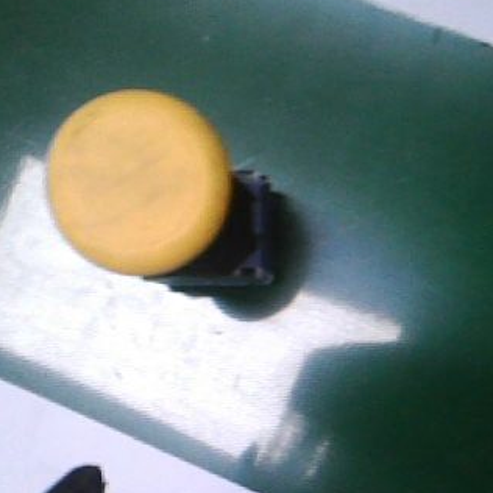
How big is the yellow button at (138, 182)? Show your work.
Real span ≈ 3.3 cm
Edge pixels: (138, 91), (138, 273)
Span in pixels = 273 − 91 = 182 px
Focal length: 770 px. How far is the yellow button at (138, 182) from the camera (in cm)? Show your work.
Distance = focal length × real span ÷ span in pixels = 770 × 3.3 ÷ 182 = 14.0 cm
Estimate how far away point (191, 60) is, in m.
0.233
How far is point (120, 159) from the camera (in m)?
0.135
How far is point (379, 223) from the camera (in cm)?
22.5
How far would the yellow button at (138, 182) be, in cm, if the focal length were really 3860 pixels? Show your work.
Distance = focal length × real span ÷ span in pixels = 3860 × 3.3 ÷ 182 = 70.0 cm
